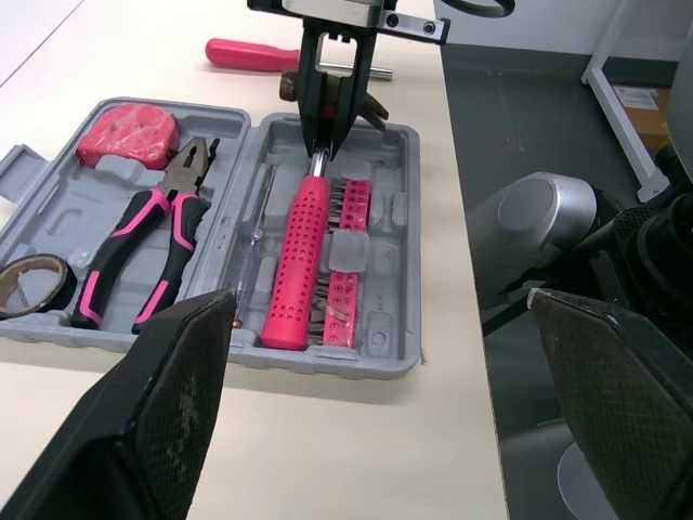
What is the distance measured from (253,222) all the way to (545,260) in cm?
26.4

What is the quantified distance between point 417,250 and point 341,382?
0.285 ft

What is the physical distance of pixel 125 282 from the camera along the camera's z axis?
0.240m

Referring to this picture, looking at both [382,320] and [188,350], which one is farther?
[382,320]

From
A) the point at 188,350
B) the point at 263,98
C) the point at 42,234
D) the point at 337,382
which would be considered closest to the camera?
the point at 188,350

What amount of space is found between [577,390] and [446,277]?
0.607ft

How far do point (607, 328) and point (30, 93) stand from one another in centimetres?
44.8

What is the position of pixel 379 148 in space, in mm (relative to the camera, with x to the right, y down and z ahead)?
(22, -83, 321)

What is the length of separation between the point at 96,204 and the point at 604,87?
1.810m

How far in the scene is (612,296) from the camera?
0.291m

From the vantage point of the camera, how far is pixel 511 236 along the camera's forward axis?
1.282ft

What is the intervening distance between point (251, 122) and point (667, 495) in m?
0.343

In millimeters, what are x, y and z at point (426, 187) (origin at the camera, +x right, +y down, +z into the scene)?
(55, -53, 313)

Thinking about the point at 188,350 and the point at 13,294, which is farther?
the point at 13,294

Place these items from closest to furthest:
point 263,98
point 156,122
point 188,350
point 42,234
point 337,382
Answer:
point 188,350 → point 337,382 → point 42,234 → point 156,122 → point 263,98

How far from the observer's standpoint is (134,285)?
24.0 centimetres

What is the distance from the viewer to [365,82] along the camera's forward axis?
9.43 inches

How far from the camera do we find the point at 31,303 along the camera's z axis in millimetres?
223

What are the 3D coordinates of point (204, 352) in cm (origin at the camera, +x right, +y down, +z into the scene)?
(-2.8, 1.8, 7.9)

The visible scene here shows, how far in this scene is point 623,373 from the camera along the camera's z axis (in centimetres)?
6.8

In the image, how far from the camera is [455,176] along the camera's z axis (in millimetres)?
325

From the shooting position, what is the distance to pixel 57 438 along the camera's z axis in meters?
0.055

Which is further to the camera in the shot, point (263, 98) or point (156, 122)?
point (263, 98)
